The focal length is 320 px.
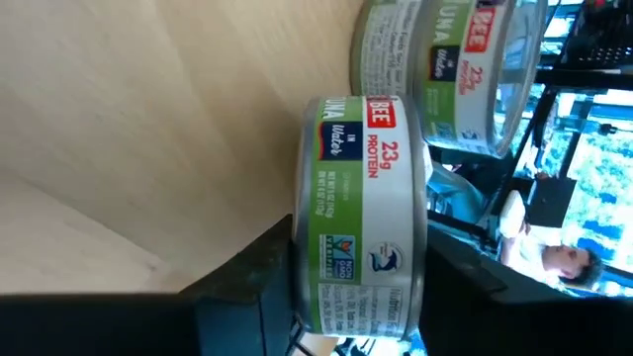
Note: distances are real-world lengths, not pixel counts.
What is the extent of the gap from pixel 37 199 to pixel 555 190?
1922 mm

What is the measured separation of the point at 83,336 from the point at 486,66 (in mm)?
135

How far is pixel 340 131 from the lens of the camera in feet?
0.287

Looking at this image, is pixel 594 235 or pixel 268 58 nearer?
pixel 268 58

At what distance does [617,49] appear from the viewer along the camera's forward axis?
5.074 ft

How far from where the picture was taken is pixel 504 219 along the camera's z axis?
1.306 metres

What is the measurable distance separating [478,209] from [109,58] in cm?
194.4

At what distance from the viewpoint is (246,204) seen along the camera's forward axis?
0.130m

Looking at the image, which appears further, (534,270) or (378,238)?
(534,270)

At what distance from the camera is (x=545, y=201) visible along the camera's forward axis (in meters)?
1.537

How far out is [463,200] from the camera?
5.958 ft

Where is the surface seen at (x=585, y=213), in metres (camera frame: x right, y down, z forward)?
(2.194, 0.292, 2.582)

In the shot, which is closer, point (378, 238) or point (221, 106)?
point (378, 238)

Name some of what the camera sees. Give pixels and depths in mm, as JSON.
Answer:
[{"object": "green-labelled tin", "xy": [361, 214], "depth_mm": 79}]

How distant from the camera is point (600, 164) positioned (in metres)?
2.569

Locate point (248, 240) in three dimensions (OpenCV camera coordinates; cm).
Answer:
(-2.8, 2.7, 13.6)

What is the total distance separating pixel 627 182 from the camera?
247.8 centimetres
